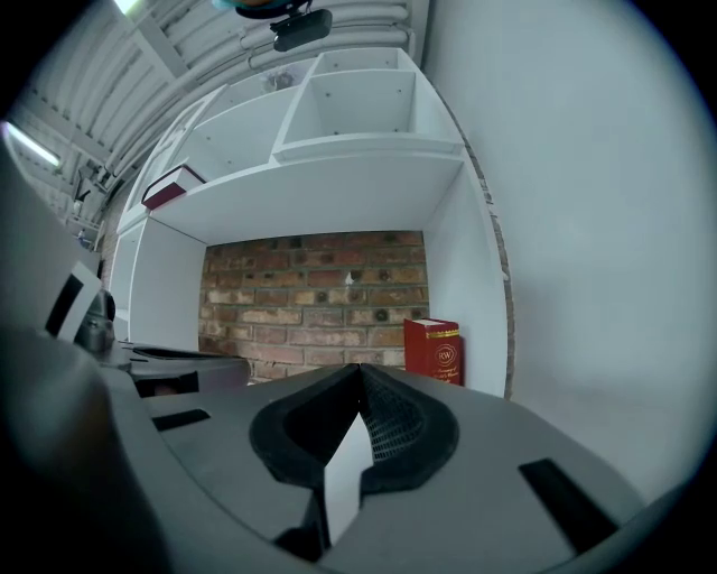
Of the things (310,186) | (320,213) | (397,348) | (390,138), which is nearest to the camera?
(390,138)

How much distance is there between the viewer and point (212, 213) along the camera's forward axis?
29.7 centimetres

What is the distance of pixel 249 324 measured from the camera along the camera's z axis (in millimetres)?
492

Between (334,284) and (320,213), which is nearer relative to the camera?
(320,213)

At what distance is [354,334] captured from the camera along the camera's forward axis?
46.8 centimetres

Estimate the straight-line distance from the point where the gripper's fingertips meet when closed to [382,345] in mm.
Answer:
378

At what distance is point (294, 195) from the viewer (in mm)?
281

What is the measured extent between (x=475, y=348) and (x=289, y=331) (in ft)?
1.533

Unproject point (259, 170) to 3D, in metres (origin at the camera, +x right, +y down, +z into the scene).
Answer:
(-0.154, -0.178, 0.210)

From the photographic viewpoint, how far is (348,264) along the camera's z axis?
493 millimetres

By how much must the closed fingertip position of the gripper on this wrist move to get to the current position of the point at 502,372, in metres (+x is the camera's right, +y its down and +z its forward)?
(0.176, 0.049, 0.045)

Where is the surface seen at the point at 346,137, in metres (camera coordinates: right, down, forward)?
(-0.017, -0.200, 0.184)

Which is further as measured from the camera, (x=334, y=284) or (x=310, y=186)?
(x=334, y=284)

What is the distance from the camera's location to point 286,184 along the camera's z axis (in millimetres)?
250

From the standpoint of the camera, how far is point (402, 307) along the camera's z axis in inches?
18.44

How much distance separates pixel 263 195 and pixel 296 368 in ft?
1.505

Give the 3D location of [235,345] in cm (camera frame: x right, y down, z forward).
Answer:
(-41.9, 20.2, 48.4)

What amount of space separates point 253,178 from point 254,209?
0.099 metres

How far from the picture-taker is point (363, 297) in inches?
18.84

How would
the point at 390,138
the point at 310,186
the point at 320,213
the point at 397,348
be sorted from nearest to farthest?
the point at 390,138, the point at 310,186, the point at 320,213, the point at 397,348

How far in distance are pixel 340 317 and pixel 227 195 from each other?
1.300ft

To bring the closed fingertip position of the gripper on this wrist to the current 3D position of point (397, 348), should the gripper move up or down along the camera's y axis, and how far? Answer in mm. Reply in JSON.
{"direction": "down", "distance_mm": 121}

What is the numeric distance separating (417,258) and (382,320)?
207 millimetres

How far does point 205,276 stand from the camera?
0.527 metres

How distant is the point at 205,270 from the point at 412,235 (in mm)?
772

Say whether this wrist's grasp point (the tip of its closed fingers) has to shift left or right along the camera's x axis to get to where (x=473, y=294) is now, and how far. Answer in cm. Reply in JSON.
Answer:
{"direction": "right", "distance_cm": 17.3}
